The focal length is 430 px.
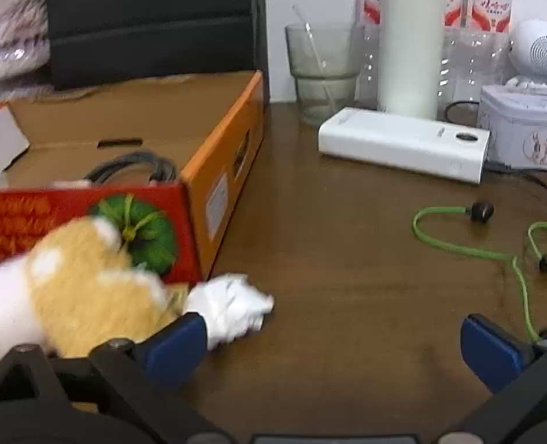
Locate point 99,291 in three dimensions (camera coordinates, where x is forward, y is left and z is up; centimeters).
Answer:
(17.2, 7.5, -2.9)

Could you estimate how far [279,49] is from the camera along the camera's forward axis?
52.3 cm

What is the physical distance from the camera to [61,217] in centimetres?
22.9

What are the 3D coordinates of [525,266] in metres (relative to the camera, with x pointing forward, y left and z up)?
(0.240, -0.160, -0.029)

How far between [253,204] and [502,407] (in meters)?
0.28

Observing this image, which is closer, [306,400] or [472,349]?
[472,349]

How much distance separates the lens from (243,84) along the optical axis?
1.323 ft

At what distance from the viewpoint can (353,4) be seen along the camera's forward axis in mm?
489

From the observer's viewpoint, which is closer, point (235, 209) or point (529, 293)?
point (529, 293)

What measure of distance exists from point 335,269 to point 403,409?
104 mm

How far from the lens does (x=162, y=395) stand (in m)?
0.07

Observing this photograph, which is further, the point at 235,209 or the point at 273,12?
the point at 273,12

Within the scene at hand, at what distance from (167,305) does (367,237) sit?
0.15 meters

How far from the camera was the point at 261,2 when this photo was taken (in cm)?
45.6

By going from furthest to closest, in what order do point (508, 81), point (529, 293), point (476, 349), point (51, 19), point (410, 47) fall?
point (508, 81)
point (51, 19)
point (410, 47)
point (529, 293)
point (476, 349)

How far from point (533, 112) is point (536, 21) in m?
0.21

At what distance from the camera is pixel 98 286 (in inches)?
6.87

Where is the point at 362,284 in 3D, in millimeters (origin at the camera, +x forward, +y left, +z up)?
(243, -51, -37)

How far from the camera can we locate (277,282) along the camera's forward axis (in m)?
0.25

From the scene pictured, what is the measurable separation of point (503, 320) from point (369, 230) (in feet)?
0.37

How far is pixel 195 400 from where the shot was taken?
7.28 inches

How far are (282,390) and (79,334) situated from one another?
93mm

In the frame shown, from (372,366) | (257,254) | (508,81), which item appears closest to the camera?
(372,366)
